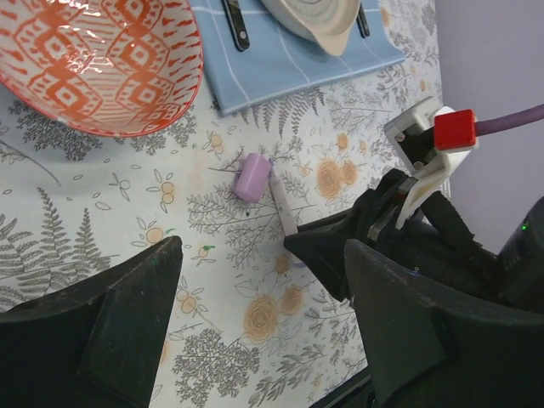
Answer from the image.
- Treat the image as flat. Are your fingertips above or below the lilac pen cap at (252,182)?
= below
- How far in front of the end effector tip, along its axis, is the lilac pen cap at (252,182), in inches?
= 4.5
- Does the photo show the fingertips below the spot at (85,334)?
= no
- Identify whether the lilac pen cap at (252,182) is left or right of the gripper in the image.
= left
